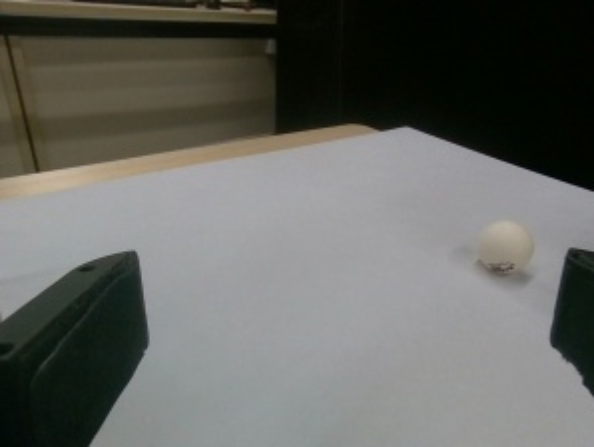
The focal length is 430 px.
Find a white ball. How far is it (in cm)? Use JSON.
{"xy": [505, 242], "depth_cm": 31.4}
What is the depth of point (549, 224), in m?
0.420
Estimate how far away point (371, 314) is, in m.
0.280
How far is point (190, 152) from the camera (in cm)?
56.1
